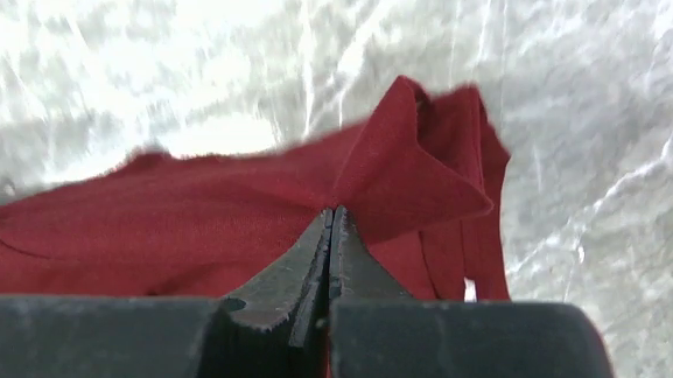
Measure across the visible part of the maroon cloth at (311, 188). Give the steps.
Actual span ≈ 27.8 cm
Edges: (52, 190), (500, 188)
Span in pixels = √((500 - 52)² + (190 - 188)²) = 448 px
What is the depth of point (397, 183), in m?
0.211
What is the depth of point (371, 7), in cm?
27.8
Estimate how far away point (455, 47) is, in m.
0.279
